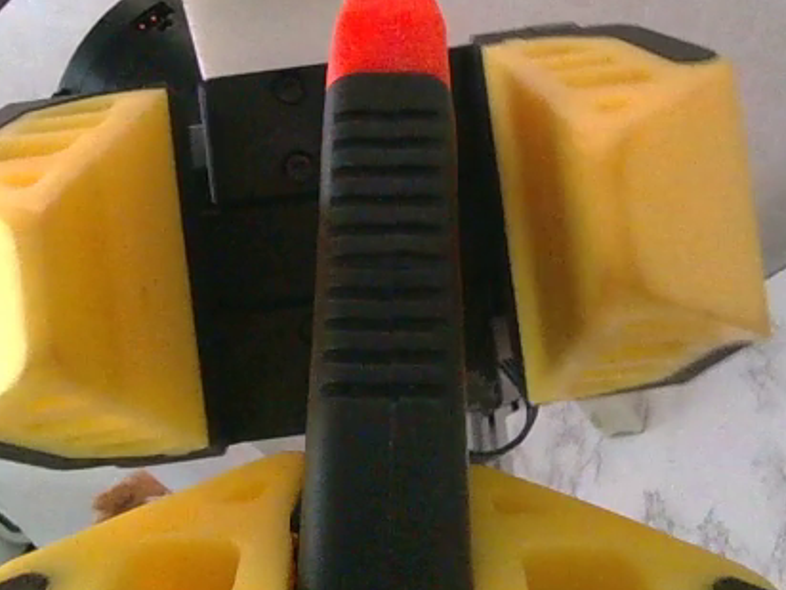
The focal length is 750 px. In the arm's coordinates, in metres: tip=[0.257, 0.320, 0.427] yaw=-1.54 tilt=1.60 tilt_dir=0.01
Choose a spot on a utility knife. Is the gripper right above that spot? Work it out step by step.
Utility knife: at (378, 317)
Spot straight below the gripper: (385, 498)
Offset right in the image ≈ 0.021 m
Offset up in the image ≈ -0.020 m (as if seen from straight overhead; perspective puts the point's pixel above the landing spot)
Image right, in the arm's axes = (cos(yaw), sin(yaw)) = (cos(-1.54), sin(-1.54)) = (0.031, -1.000)
Image up, in the arm's axes = (-sin(yaw), cos(yaw)) = (1.000, 0.031)
Move = offset right · image right + offset up · image up = 0.021 · (0.031, -1.000) + (-0.020) · (1.000, 0.031) = (-0.019, -0.022) m
Target = tip + move = (0.257, 0.320) + (-0.019, -0.022) = (0.238, 0.298) m
Distance to move = √((-0.019)² + (-0.022)²) = 0.029 m
Lined up (within 0.02 m)? 0.029 ≥ 0.02, so no
